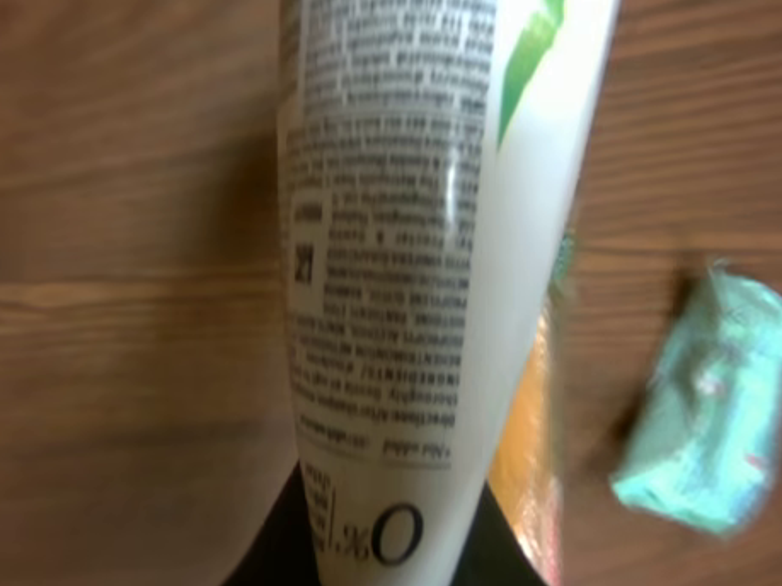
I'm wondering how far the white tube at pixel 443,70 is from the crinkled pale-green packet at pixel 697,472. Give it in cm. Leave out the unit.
27.0

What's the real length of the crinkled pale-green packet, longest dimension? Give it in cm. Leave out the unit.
12.0

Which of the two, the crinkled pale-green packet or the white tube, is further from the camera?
crinkled pale-green packet

